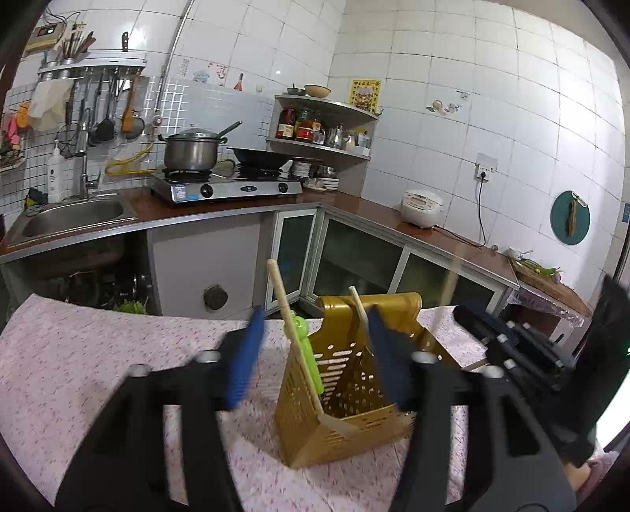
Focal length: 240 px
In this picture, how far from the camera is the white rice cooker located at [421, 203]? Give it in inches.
Its depth is about 46.8 inches.
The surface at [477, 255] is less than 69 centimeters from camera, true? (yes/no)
no
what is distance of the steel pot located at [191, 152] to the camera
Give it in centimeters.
81.9 centimeters, roughly.
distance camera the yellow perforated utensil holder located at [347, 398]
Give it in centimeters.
I'd say 23.6 centimeters.
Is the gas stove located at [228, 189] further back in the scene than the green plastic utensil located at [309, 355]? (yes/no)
yes
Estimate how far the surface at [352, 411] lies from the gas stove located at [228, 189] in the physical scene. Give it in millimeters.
My estimate is 896 millimeters.
